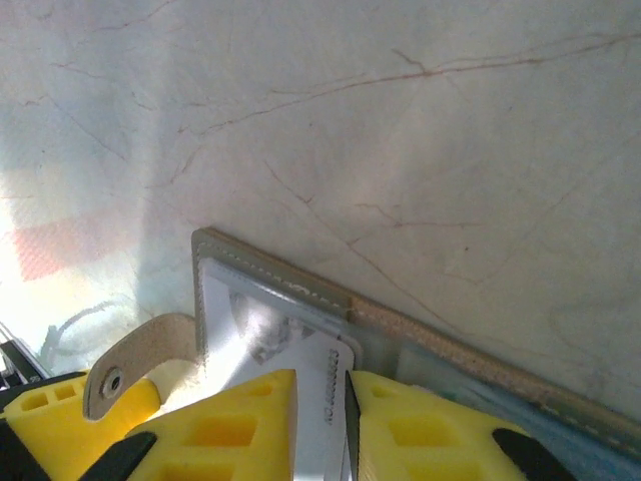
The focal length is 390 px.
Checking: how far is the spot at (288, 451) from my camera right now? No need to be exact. 77 mm
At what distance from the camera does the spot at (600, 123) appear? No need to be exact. 57 mm
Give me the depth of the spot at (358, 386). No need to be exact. 80 mm
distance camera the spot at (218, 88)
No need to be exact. 102 mm
